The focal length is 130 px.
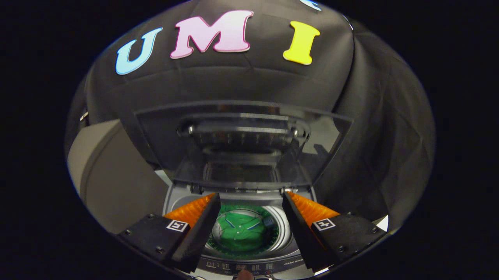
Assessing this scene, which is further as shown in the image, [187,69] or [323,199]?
[323,199]

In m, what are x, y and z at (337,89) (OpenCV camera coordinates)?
(0.515, -0.388, 0.577)

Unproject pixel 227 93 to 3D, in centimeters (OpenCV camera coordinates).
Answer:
(-12.3, -28.7, 56.3)

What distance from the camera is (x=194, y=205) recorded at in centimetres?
10.9

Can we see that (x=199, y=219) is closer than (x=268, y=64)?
Yes

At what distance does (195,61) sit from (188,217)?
630 mm

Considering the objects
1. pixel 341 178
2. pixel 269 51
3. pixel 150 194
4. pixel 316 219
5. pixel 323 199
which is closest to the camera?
pixel 316 219

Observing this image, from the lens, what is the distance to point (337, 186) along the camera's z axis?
26.38 inches

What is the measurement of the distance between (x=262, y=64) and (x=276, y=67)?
0.07 meters

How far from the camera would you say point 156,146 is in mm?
216

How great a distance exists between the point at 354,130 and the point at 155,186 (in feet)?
3.09

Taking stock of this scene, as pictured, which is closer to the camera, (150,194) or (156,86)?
(150,194)

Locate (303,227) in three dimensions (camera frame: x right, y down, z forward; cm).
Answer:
(3.9, 7.2, 7.2)

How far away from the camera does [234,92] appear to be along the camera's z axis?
56.8 cm

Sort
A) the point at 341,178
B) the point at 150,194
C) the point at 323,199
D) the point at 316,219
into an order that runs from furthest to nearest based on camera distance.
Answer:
1. the point at 323,199
2. the point at 341,178
3. the point at 150,194
4. the point at 316,219

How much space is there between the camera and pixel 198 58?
399 millimetres

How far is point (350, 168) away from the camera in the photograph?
23.02 inches

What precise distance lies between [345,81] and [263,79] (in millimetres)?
521

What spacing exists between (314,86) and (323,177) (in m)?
0.72

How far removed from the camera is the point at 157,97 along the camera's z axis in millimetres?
495

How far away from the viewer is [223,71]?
474mm

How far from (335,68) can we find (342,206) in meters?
0.97

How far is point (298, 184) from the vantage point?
32.5 centimetres
